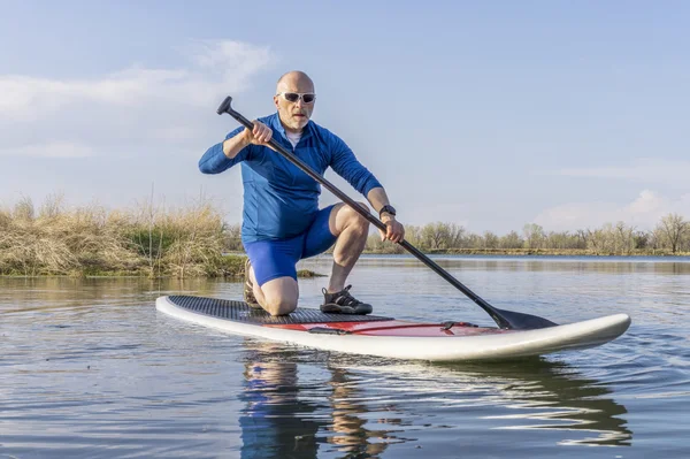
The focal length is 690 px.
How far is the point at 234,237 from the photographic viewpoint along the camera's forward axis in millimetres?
16141

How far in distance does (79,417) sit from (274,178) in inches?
118

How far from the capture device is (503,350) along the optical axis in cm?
368

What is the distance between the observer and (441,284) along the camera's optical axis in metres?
12.3

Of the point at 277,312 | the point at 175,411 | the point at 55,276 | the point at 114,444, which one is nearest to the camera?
the point at 114,444

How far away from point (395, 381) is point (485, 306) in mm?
1535

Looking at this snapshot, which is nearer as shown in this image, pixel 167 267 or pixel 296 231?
pixel 296 231

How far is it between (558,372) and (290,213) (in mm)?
2572

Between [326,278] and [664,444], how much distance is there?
40.1ft

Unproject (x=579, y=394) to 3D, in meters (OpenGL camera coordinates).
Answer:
(1.05, -0.73, -3.08)

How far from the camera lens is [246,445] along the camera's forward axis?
226cm

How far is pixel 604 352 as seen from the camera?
423cm

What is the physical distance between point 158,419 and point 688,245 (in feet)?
196

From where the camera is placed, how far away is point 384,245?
48938mm

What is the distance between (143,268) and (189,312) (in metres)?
9.01

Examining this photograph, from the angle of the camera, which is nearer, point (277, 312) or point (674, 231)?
point (277, 312)

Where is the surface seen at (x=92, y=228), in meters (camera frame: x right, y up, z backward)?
(-5.64, 0.03, -15.40)

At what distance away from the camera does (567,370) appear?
3.65 m

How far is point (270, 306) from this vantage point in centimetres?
554

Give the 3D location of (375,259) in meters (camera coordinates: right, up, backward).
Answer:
(1.60, -1.57, -36.06)

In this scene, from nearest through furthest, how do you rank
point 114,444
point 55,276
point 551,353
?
point 114,444, point 551,353, point 55,276

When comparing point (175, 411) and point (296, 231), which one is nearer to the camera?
point (175, 411)

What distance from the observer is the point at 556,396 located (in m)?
3.03
